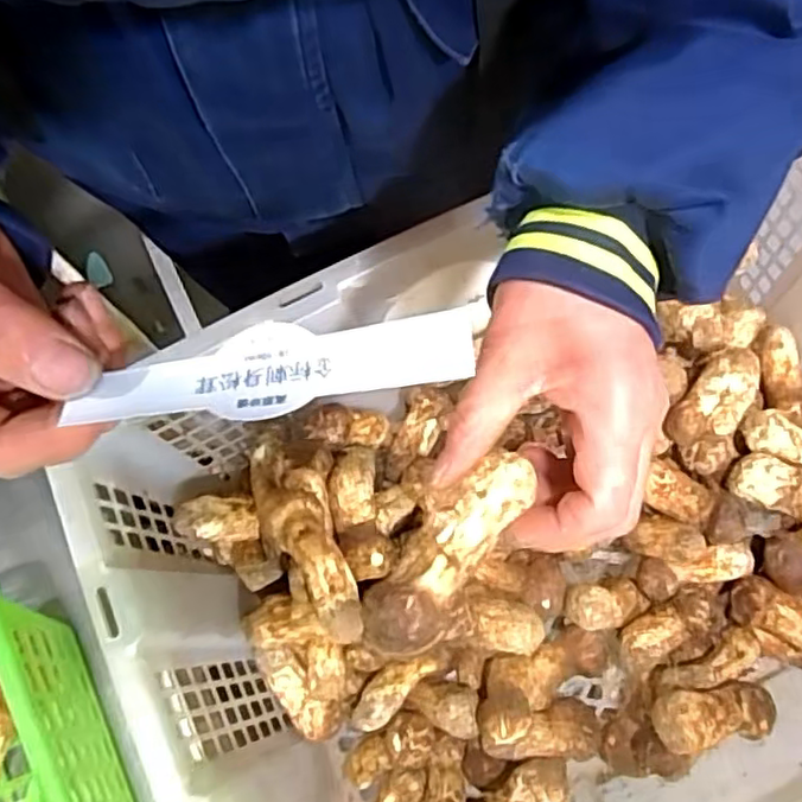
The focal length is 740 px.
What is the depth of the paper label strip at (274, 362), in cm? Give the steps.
Edge pixels: (60, 412), (485, 327)
Actual size ≈ 12.9 cm
Apparent size = √((485 - 60)² + (412 - 327)²) = 433 px
Distance from the camera = focal length · actual size / apparent size = 740 · 12.9 / 433 = 22.0 cm
